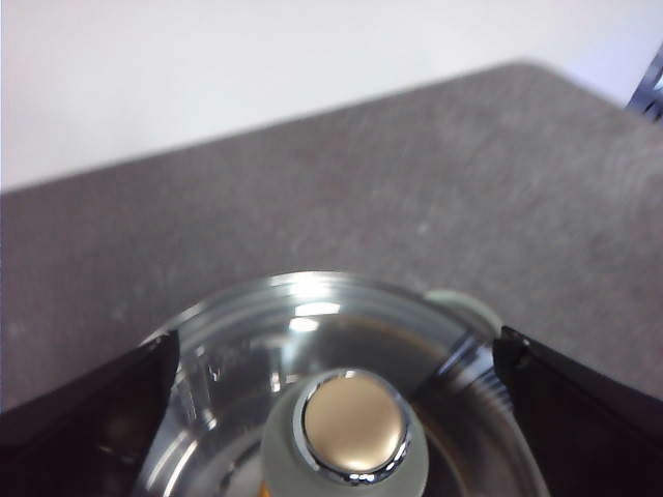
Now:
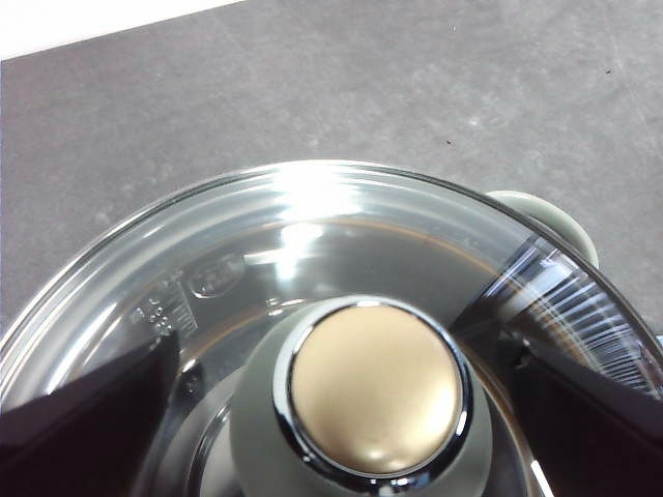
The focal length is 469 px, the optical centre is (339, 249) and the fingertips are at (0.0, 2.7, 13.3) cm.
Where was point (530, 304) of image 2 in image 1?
[472, 382]
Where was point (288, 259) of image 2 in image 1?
[289, 345]
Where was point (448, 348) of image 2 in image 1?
[397, 403]
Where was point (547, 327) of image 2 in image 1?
[484, 400]
